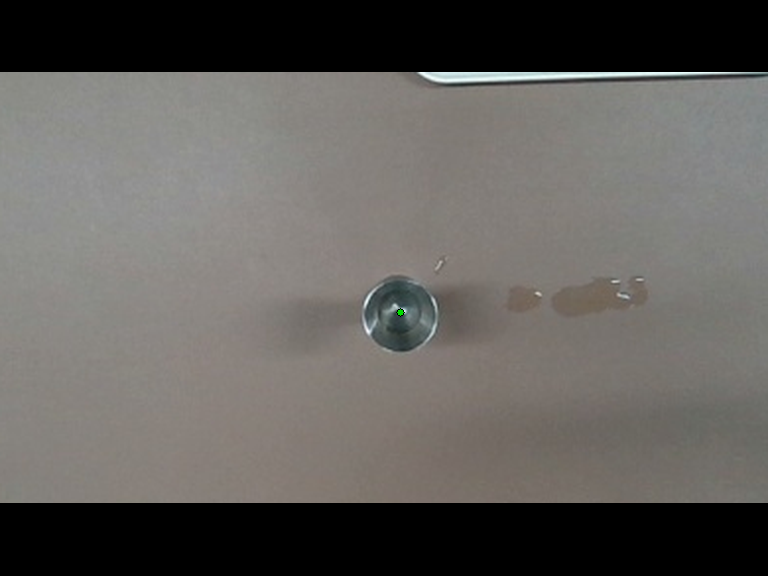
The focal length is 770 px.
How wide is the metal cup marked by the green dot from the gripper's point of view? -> Approx. 0.051 m.
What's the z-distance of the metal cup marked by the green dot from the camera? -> Approx. 0.499 m.
